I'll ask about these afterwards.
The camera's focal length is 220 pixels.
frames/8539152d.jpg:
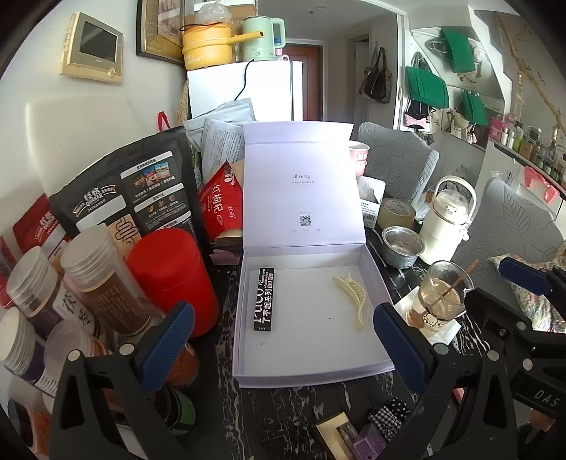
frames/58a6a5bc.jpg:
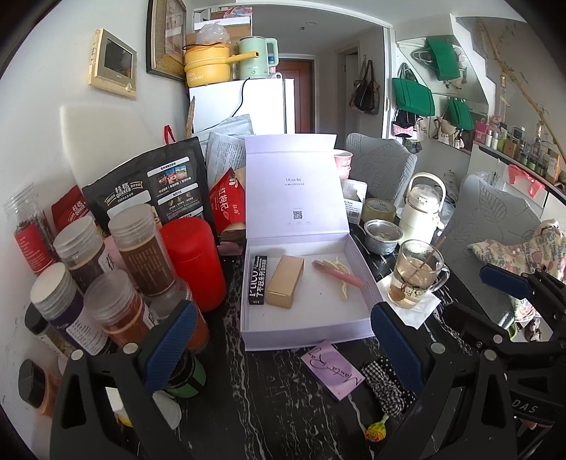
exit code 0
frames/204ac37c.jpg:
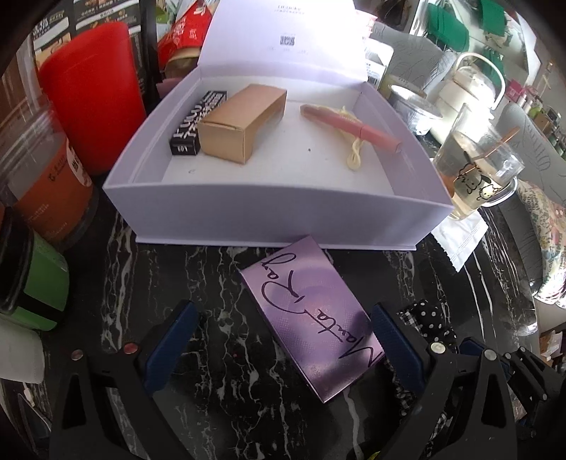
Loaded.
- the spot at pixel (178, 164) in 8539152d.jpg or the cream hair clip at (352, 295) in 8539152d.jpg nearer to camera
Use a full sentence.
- Checking the spot at pixel (178, 164) in 8539152d.jpg against the cream hair clip at (352, 295) in 8539152d.jpg, the one with less depth is the spot at pixel (178, 164) in 8539152d.jpg.
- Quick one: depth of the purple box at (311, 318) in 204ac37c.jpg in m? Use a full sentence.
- The camera is separated from the purple box at (311, 318) in 204ac37c.jpg by 0.111 m.
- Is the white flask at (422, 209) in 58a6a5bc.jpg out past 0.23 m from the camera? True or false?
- True
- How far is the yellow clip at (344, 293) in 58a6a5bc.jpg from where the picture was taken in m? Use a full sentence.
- The range from the camera to the yellow clip at (344, 293) in 58a6a5bc.jpg is 0.371 m.
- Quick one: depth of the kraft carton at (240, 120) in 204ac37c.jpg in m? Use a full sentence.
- Relative to the camera, the kraft carton at (240, 120) in 204ac37c.jpg sits at a depth of 0.152 m.
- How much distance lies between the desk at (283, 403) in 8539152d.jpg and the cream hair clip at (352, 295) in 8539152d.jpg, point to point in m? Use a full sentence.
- The direct distance between the desk at (283, 403) in 8539152d.jpg and the cream hair clip at (352, 295) in 8539152d.jpg works out to 0.208 m.
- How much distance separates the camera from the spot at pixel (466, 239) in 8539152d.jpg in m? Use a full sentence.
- The spot at pixel (466, 239) in 8539152d.jpg has a depth from the camera of 0.358 m.
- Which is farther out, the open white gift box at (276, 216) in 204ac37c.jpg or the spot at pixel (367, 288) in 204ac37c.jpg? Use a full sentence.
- Seen from the camera, of the open white gift box at (276, 216) in 204ac37c.jpg and the spot at pixel (367, 288) in 204ac37c.jpg the further one is the spot at pixel (367, 288) in 204ac37c.jpg.
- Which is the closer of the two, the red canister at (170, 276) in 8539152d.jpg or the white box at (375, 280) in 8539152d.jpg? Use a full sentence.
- Of the red canister at (170, 276) in 8539152d.jpg and the white box at (375, 280) in 8539152d.jpg, nearest the camera position is the red canister.
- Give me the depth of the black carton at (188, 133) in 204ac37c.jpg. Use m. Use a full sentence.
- Looking through the camera, the black carton at (188, 133) in 204ac37c.jpg is about 0.169 m away.
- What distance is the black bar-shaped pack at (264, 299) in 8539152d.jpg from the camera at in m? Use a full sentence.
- The depth at the black bar-shaped pack at (264, 299) in 8539152d.jpg is 0.337 m.
